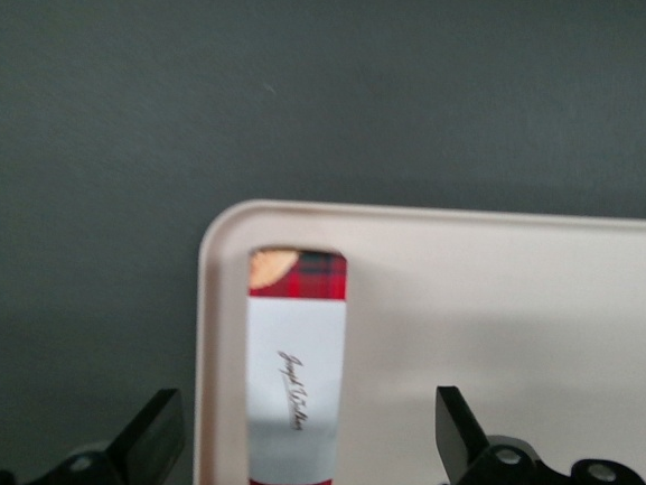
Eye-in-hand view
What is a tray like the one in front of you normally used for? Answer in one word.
Carrying

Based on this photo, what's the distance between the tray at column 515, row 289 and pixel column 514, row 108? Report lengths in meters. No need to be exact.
around 0.11 metres

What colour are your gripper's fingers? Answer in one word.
Black

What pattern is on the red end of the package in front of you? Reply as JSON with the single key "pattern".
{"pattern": "tartan"}

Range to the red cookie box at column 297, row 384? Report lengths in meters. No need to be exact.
around 0.18 metres

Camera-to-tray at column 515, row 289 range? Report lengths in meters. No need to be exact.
around 0.25 metres

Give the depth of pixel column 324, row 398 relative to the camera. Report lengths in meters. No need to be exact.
around 0.19 metres

